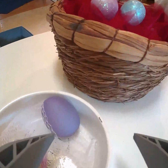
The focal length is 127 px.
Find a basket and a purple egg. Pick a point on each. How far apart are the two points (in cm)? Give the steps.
Basket: at (109, 65), depth ≈ 15.3 cm
Purple egg: at (62, 116), depth ≈ 14.5 cm
Gap in the image plane ≈ 8.3 cm
Depth gap = 15.3 − 14.5 = 0.8 cm
Straight-line distance = √(gap in the image plane² + depth gap²) = √(8.3² + 0.8²) = 8.3 cm
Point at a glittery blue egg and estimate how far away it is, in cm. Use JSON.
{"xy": [133, 12], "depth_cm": 17.4}
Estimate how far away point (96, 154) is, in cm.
14.5
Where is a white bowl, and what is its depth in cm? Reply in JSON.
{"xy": [89, 166], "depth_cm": 14.5}
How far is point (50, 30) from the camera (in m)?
1.928
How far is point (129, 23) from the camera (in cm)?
18.3
